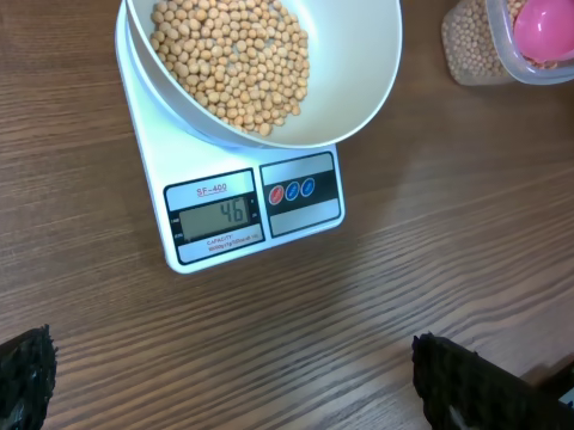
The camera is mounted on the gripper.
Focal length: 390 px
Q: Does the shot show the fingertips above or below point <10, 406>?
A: above
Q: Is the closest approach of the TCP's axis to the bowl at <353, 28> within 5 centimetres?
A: no
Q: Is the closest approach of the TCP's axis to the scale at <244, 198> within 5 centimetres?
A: yes
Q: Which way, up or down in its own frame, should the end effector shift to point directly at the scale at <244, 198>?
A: down
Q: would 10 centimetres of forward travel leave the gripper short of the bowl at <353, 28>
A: yes
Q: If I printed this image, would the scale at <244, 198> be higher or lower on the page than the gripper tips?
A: higher
